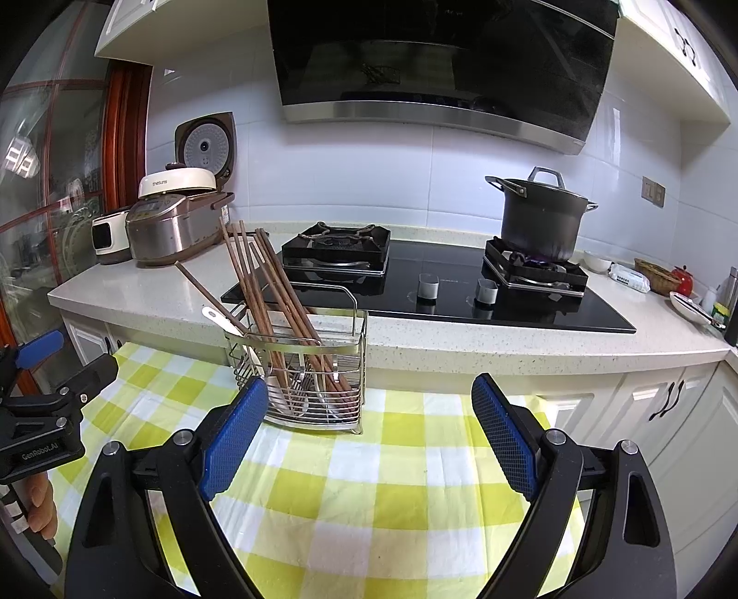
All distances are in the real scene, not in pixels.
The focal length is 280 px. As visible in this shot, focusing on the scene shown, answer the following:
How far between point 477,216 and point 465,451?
0.746 m

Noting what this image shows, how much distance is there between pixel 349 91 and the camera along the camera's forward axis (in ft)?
1.975

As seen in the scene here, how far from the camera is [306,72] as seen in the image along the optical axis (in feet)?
1.810

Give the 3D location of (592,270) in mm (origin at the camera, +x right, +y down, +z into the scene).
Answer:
(757, -117, 752)

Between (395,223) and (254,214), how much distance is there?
1.629ft

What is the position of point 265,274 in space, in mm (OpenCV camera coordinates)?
(-124, -35, 320)

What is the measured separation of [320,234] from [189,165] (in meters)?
0.622

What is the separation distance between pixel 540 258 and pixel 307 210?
2.336ft

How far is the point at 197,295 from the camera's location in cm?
46.6

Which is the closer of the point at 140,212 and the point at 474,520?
the point at 474,520

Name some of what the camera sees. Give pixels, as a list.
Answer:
- wire utensil basket (305,369)

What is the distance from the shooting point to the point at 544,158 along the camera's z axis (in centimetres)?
72.3

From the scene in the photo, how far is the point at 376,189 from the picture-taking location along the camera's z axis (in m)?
0.844

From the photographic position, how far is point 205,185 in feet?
2.130

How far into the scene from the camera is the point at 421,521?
231mm

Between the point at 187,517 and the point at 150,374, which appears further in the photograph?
the point at 150,374

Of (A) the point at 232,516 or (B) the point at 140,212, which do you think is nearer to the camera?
(A) the point at 232,516

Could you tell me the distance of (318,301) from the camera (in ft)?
1.476
